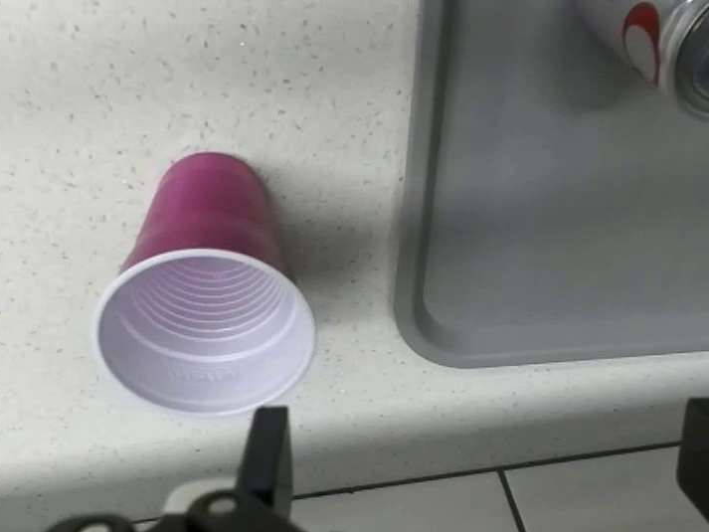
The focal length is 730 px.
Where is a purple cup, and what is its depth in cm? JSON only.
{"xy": [204, 331], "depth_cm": 35.1}
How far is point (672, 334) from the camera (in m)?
0.495
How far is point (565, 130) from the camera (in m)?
0.390
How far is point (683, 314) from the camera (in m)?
0.490
